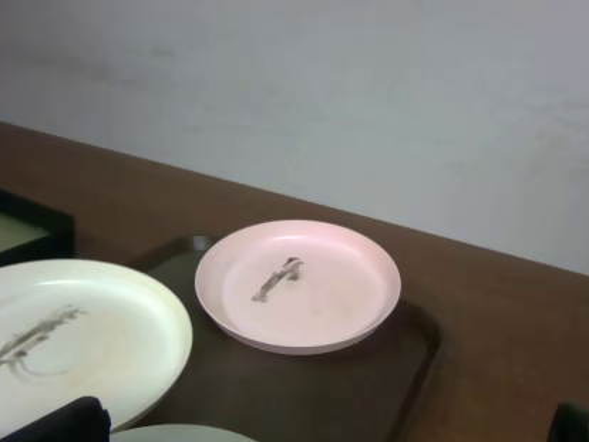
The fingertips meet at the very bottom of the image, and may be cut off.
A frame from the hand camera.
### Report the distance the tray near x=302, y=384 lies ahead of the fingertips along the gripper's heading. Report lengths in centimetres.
20.5 centimetres

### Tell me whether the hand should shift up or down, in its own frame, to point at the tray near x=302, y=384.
Down

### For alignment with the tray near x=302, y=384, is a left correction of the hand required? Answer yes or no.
Yes

